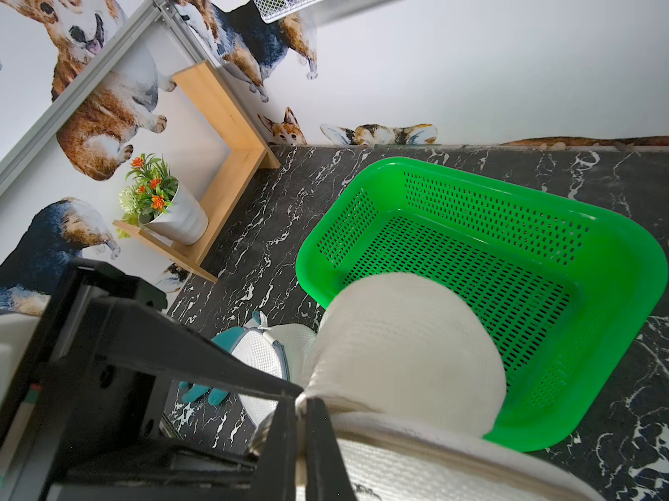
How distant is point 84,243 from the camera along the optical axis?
1.917 feet

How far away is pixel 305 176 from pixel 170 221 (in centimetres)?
34.6

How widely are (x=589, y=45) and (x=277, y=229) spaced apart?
581 mm

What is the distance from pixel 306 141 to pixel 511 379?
2.327 ft

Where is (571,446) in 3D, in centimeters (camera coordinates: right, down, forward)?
(25.2, 19.7, 33.3)

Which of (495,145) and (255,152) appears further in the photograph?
(255,152)

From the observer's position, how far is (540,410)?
302 mm

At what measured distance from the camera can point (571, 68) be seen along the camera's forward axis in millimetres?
441

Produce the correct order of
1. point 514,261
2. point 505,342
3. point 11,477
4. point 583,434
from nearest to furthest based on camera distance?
point 11,477, point 583,434, point 505,342, point 514,261

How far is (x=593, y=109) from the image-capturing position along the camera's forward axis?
1.549 feet

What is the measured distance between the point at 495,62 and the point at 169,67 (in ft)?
2.288

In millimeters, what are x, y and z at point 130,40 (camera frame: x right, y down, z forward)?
(-449, -431, 569)

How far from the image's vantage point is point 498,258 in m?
0.452

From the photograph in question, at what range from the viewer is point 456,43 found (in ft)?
1.532

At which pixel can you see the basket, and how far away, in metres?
(623, 278), 0.332 metres

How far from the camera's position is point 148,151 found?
0.654m

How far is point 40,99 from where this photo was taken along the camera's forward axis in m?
0.481

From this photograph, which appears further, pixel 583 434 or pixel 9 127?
pixel 9 127
